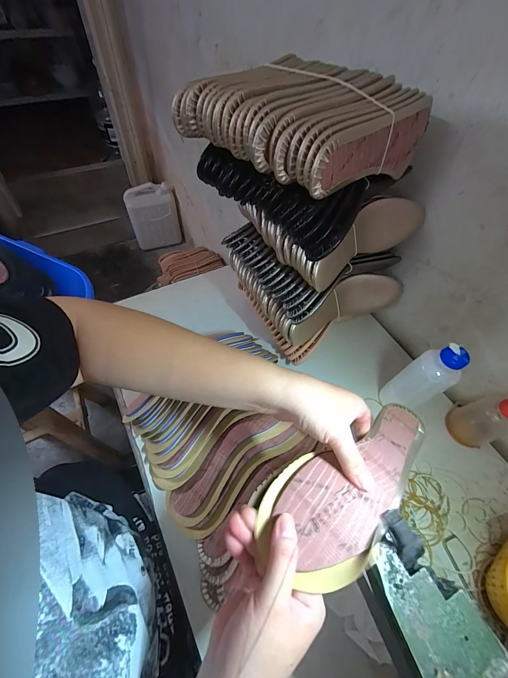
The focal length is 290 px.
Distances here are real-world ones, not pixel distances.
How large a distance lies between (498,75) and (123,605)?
2.102ft

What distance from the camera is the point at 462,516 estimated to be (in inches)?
16.69

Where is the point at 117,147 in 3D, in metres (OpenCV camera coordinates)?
(-0.800, -1.115, 1.691)

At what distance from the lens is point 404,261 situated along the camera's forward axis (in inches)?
19.86

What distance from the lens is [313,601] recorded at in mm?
230

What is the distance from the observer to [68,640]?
0.670 ft

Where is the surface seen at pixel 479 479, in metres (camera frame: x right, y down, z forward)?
(0.354, 0.220, 0.454)

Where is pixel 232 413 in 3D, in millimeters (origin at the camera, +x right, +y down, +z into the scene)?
(-32, 114, 444)

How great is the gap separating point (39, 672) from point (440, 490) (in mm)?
488

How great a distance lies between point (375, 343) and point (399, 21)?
47.4 centimetres

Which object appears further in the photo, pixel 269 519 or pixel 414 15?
pixel 414 15

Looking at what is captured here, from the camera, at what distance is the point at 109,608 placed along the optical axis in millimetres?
240

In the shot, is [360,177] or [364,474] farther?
[360,177]

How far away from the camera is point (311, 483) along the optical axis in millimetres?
270

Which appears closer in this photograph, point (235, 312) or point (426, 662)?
point (426, 662)

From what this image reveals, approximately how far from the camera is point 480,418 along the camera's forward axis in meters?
0.442

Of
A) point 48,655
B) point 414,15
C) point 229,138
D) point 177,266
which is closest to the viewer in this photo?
point 48,655

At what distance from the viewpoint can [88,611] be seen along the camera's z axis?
21.8cm

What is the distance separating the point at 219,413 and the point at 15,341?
0.905 ft

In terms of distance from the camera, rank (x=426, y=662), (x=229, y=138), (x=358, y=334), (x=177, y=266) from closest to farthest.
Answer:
(x=426, y=662) → (x=229, y=138) → (x=358, y=334) → (x=177, y=266)

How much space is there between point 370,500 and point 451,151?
43.4cm

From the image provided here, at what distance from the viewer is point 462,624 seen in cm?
22.7

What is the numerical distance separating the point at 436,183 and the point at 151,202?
1.477 meters
